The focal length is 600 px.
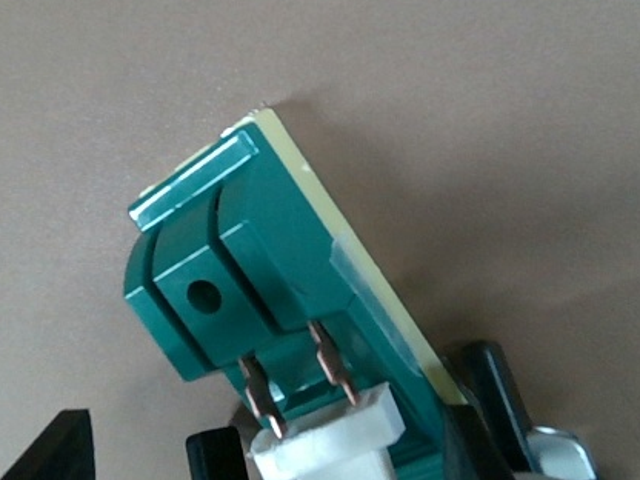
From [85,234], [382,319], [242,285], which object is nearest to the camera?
[242,285]

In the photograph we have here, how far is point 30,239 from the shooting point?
8.05 inches

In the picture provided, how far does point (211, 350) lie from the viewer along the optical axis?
0.476 feet

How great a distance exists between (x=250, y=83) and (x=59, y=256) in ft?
0.31

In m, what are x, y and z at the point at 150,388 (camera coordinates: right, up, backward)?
(-0.060, -0.052, -0.213)

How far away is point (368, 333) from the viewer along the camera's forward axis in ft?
0.50

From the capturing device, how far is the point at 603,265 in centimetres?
15.9

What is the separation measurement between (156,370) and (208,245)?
0.09 m

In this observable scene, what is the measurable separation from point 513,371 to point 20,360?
176 mm

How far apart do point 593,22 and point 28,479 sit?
0.521 ft

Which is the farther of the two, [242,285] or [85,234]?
[85,234]

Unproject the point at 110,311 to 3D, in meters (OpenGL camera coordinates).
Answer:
(-0.073, -0.025, -0.206)

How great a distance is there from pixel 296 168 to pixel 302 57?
3.0cm

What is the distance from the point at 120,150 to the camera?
184mm

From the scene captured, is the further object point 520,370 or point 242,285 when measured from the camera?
point 520,370

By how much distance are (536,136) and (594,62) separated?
0.072 feet

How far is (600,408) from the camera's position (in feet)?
0.57

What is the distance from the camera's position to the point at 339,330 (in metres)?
0.15

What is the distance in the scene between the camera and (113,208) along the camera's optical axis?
192 millimetres

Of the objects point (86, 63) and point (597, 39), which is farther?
point (86, 63)

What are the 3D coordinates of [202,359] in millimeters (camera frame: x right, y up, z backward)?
(-29, -29, -148)

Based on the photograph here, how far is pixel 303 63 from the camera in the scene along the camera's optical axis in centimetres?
16.0

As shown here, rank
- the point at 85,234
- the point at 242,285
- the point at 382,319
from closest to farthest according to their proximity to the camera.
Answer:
the point at 242,285
the point at 382,319
the point at 85,234
